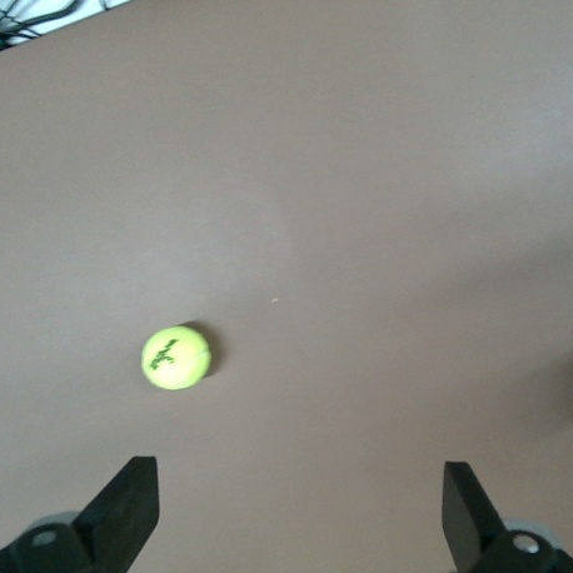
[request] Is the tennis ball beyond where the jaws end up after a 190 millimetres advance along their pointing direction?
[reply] yes
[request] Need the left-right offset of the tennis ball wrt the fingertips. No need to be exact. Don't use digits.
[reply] left by one hundred fifty-three millimetres
